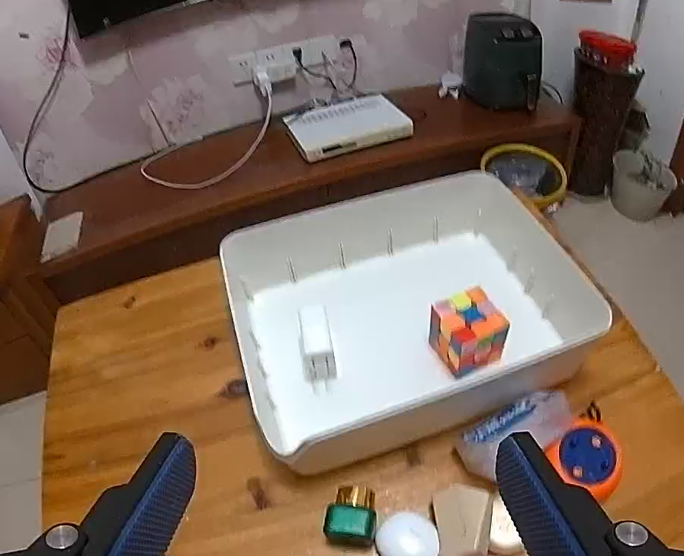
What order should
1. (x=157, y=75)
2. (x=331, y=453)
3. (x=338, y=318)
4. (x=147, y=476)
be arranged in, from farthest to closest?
1. (x=157, y=75)
2. (x=338, y=318)
3. (x=331, y=453)
4. (x=147, y=476)

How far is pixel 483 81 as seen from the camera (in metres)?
1.334

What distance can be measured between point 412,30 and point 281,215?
2.517 ft

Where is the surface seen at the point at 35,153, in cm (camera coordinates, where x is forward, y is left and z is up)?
(122.0, 96.4, 41.3)

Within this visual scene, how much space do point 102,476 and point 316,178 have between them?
0.936 metres

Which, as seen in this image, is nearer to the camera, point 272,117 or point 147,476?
point 147,476

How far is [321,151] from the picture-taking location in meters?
1.210

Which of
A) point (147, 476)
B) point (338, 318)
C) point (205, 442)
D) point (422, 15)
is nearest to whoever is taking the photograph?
point (147, 476)

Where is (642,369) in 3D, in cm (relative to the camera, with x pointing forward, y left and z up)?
(40.8, -31.2, -8.9)

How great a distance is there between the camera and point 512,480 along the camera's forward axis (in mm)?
99

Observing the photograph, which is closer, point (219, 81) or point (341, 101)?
point (219, 81)

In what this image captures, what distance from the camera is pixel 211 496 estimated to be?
0.364 meters

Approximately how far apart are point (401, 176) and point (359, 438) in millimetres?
1054

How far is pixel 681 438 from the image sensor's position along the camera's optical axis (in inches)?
13.70

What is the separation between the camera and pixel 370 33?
135.1 centimetres

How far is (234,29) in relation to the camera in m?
1.210

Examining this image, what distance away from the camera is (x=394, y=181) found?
1.302 metres

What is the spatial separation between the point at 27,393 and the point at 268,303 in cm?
117.4

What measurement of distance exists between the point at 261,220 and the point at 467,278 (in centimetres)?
82.3

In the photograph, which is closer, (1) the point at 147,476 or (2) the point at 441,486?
(1) the point at 147,476

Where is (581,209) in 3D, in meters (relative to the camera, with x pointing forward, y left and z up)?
(1.561, -0.880, 0.267)

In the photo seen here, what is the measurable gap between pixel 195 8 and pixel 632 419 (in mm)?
1360

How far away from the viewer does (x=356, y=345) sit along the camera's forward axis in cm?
46.2
